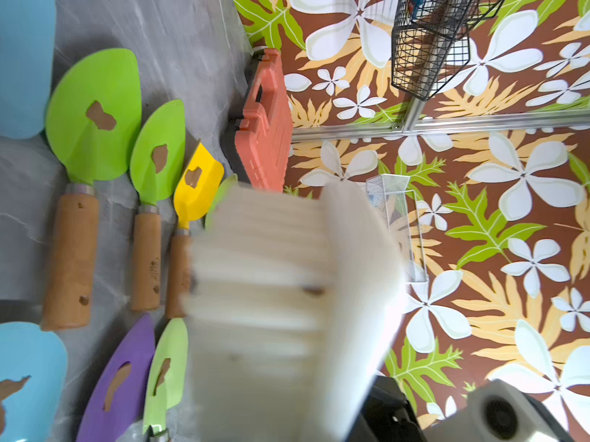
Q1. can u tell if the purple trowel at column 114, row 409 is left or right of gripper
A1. Left.

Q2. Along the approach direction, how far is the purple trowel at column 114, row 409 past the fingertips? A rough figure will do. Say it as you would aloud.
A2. Fifty-six millimetres.

